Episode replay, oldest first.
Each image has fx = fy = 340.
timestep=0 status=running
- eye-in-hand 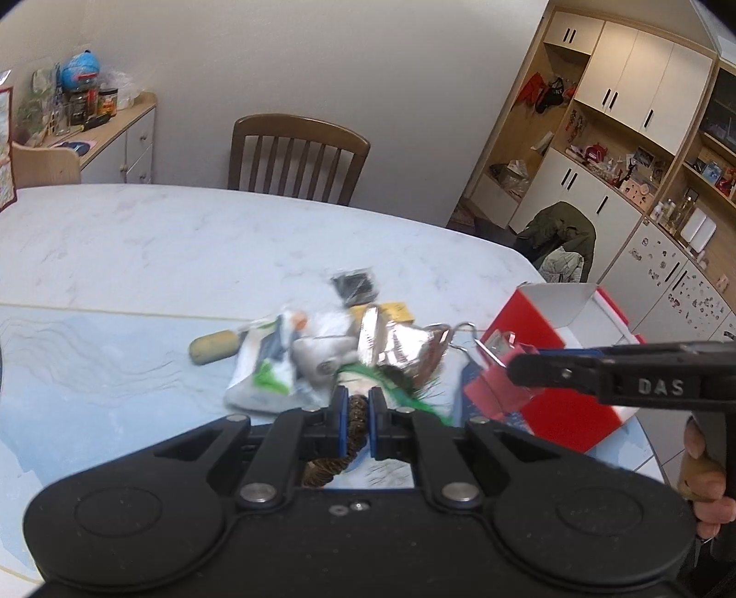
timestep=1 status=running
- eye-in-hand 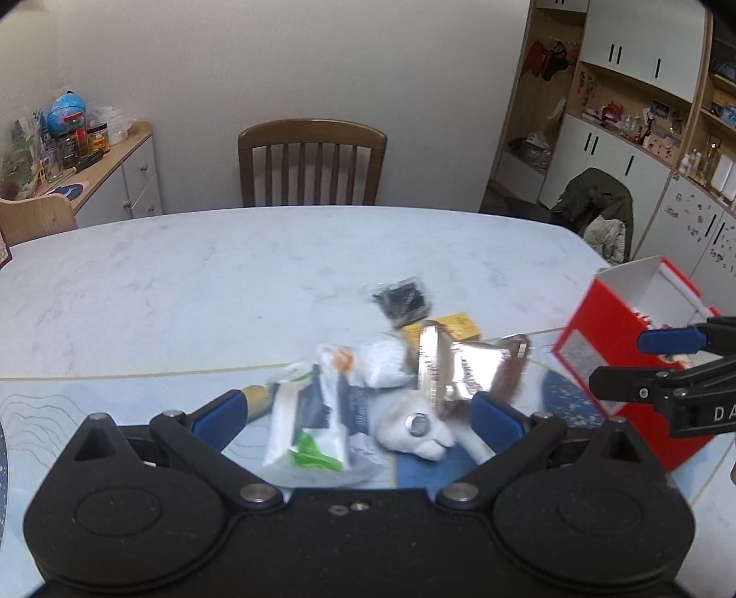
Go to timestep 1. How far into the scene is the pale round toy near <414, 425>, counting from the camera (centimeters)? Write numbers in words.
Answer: Twenty-four centimetres
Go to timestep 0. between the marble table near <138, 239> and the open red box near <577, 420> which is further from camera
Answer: The marble table
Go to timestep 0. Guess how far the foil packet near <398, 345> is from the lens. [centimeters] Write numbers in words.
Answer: Thirty-four centimetres
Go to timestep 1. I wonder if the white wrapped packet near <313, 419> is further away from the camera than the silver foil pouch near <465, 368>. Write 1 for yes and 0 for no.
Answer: 0
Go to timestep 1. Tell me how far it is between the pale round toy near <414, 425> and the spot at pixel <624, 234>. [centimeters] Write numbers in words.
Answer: One hundred forty centimetres
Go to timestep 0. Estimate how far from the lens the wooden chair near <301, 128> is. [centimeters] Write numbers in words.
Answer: Ninety-six centimetres
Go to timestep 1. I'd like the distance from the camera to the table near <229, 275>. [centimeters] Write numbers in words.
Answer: Thirty-eight centimetres
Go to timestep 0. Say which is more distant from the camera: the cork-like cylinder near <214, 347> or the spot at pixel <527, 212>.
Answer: The spot at pixel <527, 212>
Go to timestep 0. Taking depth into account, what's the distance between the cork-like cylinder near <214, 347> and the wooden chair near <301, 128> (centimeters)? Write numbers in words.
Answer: Ninety-one centimetres
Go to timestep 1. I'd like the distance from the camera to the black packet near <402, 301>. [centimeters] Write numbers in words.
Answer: Thirty-five centimetres
